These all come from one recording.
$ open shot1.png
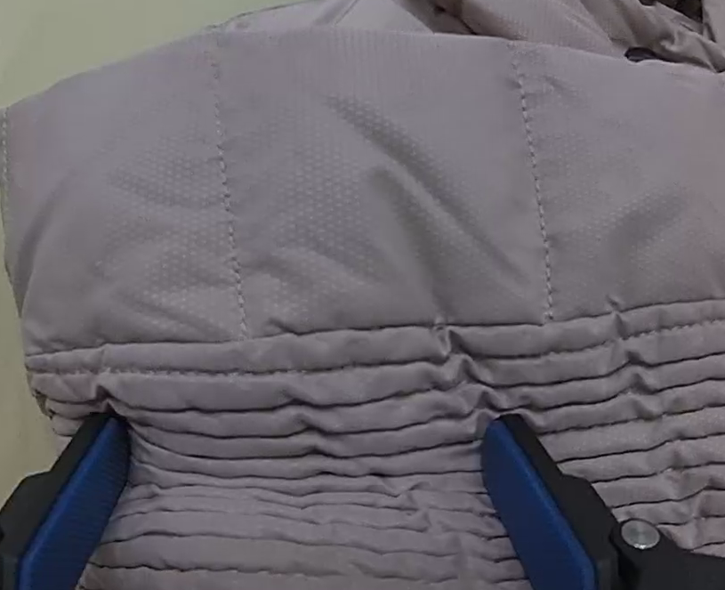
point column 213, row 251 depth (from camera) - 112 millimetres
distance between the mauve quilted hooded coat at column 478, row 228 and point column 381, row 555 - 71 millimetres
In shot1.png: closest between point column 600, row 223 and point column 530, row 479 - Point column 530, row 479
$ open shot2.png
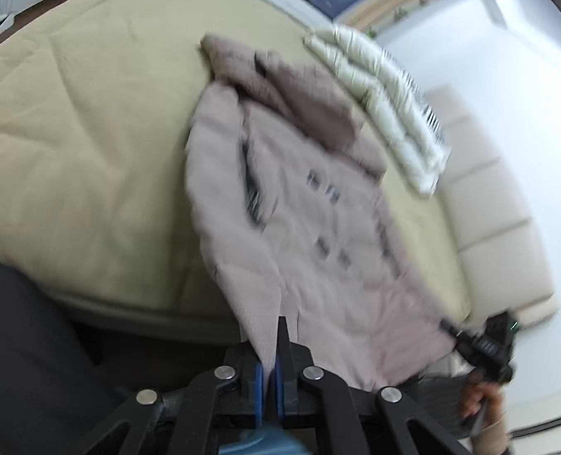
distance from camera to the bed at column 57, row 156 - 171 millimetres
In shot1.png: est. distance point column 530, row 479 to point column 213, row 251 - 78 millimetres
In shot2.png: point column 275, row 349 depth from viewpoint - 89 millimetres
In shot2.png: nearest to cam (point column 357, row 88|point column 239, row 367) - Point column 239, row 367
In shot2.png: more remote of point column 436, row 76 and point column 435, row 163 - Point column 436, row 76
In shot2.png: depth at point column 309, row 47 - 1000 millimetres
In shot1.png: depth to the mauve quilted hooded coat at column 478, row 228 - 119 millimetres
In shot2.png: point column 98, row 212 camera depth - 180 millimetres
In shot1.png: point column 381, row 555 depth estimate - 98 millimetres
